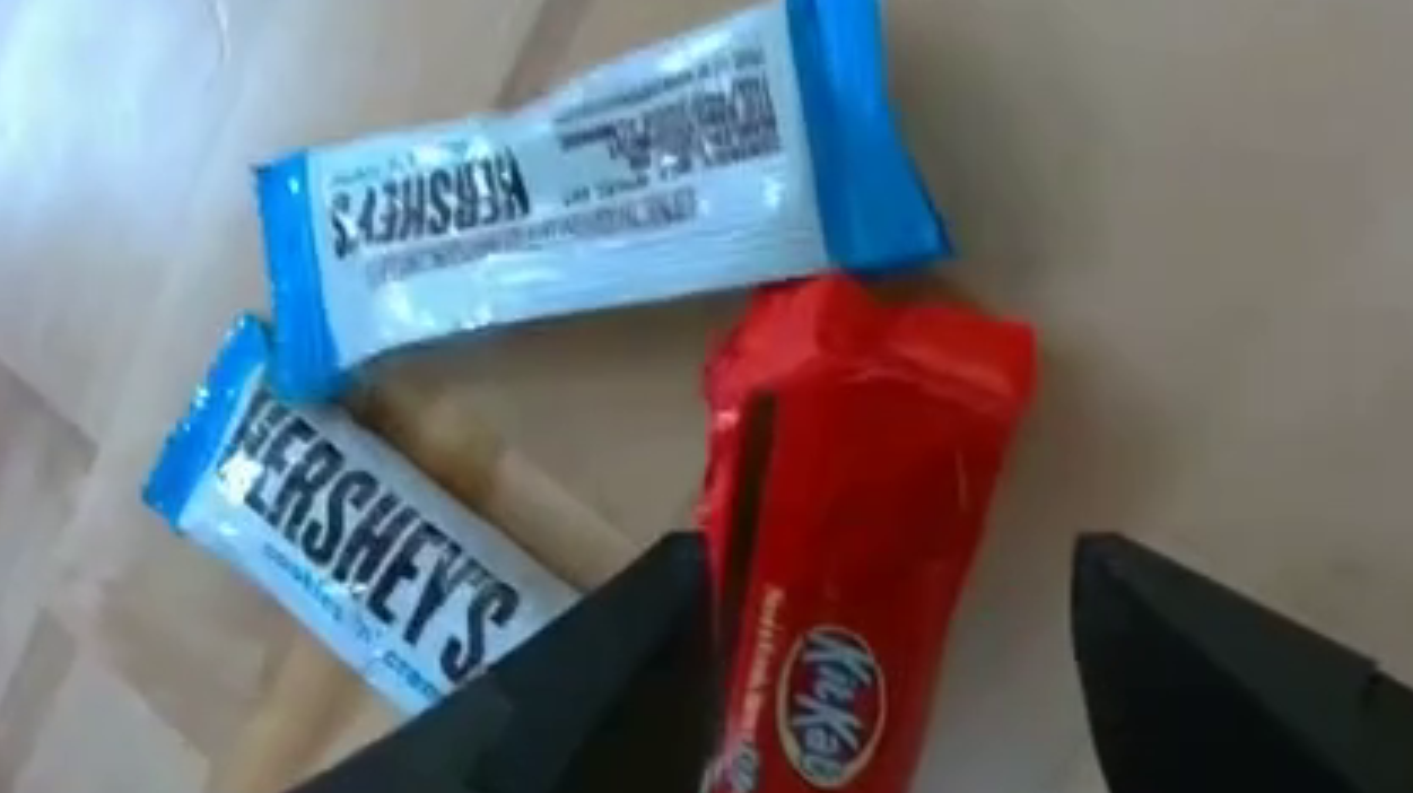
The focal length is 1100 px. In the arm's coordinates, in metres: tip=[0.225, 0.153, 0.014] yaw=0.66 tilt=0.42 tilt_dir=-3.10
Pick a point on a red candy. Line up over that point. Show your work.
Red candy: at (852, 530)
Going straight down, the gripper lands at: (913, 562)
Error right in the picture ~ -0.006 m
Error up in the picture ~ 0.004 m
Picture right, in the arm's axes = (cos(yaw), sin(yaw)) = (cos(0.66), sin(0.66)) = (0.790, 0.613)
Picture up, in the arm's axes = (-sin(yaw), cos(yaw)) = (-0.613, 0.790)
Move = error right * picture right + error up * picture up = -0.006 * (0.790, 0.613) + 0.004 * (-0.613, 0.790) = (-0.007, -0.001) m
Goal = tip + move = (0.225, 0.153) + (-0.007, -0.001) = (0.218, 0.152) m
Distance to move = sqrt((-0.007)**2 + (-0.001)**2) = 0.007 m
Lined up to begin with (within 0.02 m)? 0.007 < 0.02, so yes
